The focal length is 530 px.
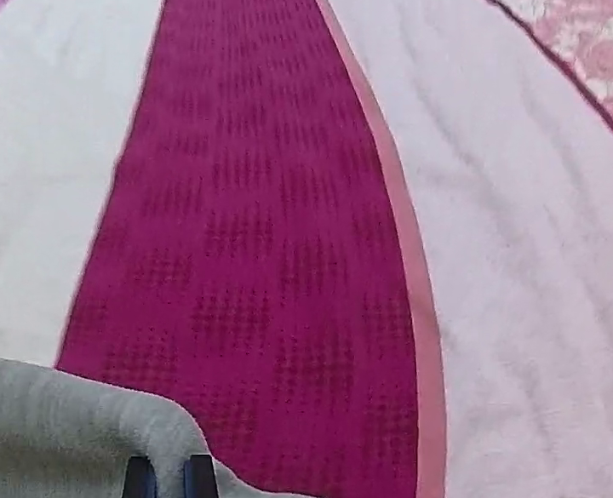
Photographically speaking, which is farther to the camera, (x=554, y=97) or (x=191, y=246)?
(x=554, y=97)

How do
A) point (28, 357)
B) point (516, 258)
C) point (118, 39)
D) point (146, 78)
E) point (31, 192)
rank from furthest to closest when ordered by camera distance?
point (118, 39) → point (146, 78) → point (31, 192) → point (516, 258) → point (28, 357)

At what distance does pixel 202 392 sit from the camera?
8.84 inches

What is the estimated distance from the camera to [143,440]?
0.12 meters

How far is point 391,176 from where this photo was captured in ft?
1.05

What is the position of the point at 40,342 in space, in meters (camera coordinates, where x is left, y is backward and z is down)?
(0.137, -0.243, 0.047)

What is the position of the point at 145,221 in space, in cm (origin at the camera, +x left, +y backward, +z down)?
(9.5, -30.1, -1.7)

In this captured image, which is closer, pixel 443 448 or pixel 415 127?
pixel 443 448

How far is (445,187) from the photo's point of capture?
312mm

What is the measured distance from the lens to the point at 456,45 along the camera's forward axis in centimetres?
44.7

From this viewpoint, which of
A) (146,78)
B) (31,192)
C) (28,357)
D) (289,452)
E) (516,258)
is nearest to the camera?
(289,452)

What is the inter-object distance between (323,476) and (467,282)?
0.12 meters

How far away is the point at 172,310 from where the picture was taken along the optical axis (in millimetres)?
256

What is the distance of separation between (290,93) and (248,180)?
0.347ft

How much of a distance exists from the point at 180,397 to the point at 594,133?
0.35 metres

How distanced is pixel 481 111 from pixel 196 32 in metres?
0.29

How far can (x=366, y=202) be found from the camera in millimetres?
305

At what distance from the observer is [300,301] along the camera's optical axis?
0.843ft

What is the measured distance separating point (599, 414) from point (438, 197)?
152 mm

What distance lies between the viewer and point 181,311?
25.5 centimetres

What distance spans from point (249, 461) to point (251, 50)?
0.37 metres

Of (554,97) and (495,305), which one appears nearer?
(495,305)

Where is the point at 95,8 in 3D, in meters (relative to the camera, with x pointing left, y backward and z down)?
(0.246, -0.584, -0.321)
